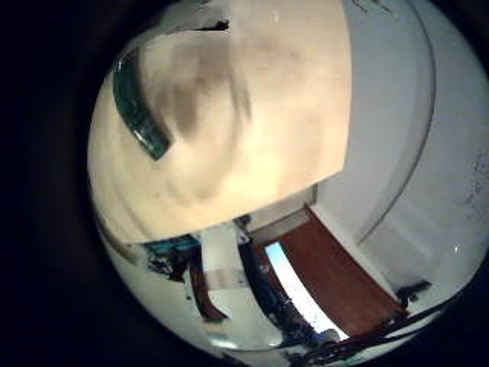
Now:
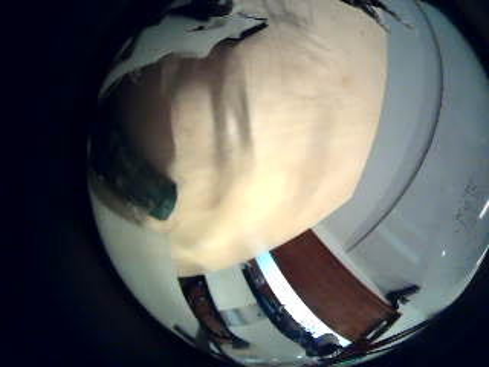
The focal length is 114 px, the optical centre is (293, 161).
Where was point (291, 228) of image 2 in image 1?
[273, 184]
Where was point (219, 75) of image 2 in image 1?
[211, 68]
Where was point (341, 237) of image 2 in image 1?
[351, 228]
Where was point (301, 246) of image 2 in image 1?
[312, 240]
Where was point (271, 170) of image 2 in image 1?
[242, 117]
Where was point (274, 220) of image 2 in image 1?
[253, 167]
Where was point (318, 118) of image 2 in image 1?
[272, 83]
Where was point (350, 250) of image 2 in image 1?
[361, 242]
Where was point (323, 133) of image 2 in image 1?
[280, 94]
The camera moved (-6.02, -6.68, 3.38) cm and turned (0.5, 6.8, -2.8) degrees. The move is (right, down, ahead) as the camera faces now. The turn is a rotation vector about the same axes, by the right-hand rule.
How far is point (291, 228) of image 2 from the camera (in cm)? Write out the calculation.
Same point in image 1: (273, 184)
Lens distortion: too large to triangulate
Depth by eye: about 17.2 cm
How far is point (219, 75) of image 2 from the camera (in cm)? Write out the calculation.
Same point in image 1: (211, 68)
Lens distortion: too large to triangulate
Depth by eye: about 4.4 cm
